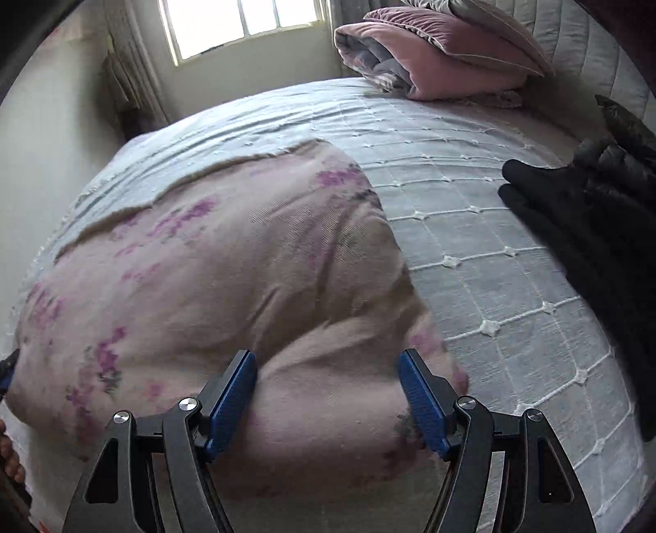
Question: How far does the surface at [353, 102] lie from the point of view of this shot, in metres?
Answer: 0.592 metres

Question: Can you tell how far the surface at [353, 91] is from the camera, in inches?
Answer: 28.3 inches

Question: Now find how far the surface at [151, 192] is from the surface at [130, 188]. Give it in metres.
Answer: 0.159 metres

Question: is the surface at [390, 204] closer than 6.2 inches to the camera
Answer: no

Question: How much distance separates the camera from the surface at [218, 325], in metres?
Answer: 0.125 metres

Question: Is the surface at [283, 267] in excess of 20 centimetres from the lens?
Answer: no

